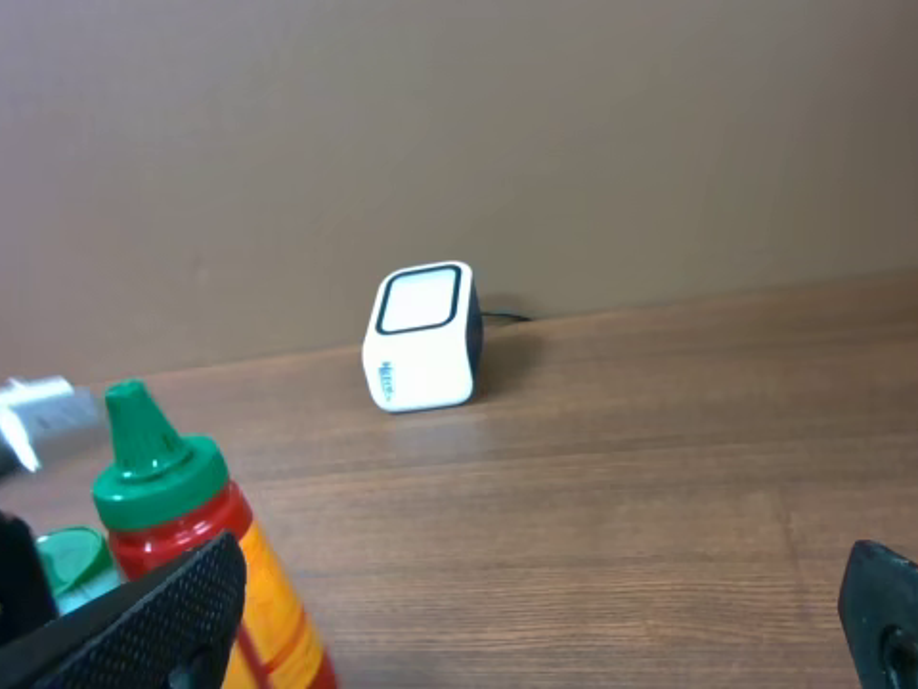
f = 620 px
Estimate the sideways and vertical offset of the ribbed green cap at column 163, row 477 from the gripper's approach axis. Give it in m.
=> left: 0.124 m, down: 0.052 m
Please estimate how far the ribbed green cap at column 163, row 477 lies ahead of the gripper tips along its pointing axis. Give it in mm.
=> 91 mm
